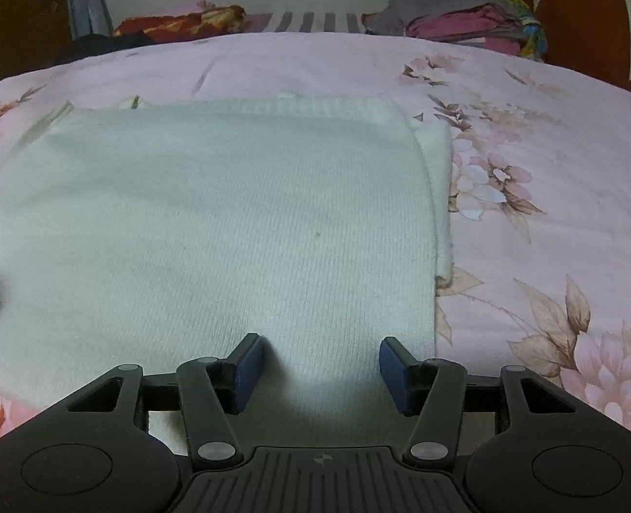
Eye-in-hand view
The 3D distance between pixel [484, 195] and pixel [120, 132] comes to 287 mm.
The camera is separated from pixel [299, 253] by 180 mm.
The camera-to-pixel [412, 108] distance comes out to 278 mm.
